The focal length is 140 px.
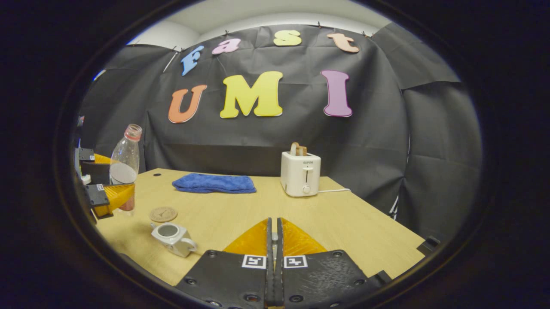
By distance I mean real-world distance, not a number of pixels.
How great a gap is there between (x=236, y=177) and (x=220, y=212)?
33.5 centimetres

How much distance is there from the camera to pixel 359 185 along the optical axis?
0.70m

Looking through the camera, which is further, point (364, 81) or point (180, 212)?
point (364, 81)

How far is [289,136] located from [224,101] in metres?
0.46

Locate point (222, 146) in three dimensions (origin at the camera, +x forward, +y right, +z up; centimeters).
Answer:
(79.1, -29.2, 13.8)

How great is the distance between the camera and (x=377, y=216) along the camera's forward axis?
12.93 inches

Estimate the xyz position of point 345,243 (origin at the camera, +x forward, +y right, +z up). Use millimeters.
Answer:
(236, 158, -189)

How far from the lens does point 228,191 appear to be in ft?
1.83

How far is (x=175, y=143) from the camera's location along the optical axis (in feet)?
2.68

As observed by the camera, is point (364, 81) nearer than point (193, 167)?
Yes

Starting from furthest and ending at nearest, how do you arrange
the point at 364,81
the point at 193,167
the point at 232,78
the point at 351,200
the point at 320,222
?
the point at 193,167, the point at 232,78, the point at 364,81, the point at 351,200, the point at 320,222

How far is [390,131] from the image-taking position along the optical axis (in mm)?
590

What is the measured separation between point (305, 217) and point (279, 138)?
1.644ft

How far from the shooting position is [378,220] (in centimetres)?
30.5

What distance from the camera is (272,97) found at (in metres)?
0.69

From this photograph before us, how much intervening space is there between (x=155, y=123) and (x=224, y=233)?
1.13m

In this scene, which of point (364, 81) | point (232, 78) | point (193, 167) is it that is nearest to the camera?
point (364, 81)

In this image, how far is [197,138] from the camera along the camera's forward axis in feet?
2.61

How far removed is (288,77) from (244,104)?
31.0 centimetres

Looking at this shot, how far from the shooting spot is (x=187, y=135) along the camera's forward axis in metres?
0.80

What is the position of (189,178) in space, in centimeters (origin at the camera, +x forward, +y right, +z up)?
(59.9, -40.2, -6.1)

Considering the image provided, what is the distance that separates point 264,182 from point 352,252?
0.56 meters

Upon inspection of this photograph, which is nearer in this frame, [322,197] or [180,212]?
[180,212]
